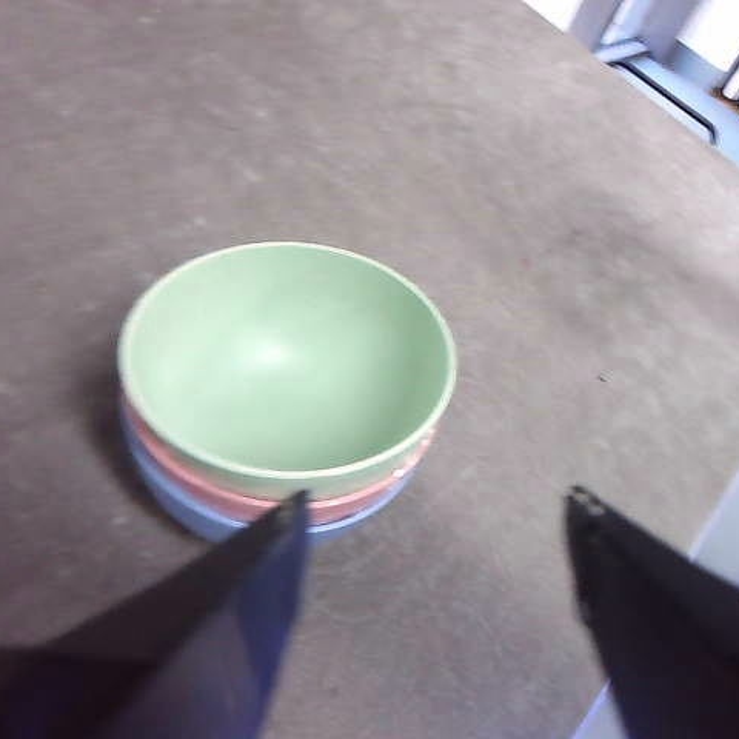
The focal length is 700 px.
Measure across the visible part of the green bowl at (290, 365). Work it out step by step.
Physical span: about 15.2 cm
Opposite edges: (119, 370), (454, 370)
Span in pixels = 454 - 119 = 335 px
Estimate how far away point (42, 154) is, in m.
0.508
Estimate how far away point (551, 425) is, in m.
0.509
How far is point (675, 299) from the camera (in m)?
0.668
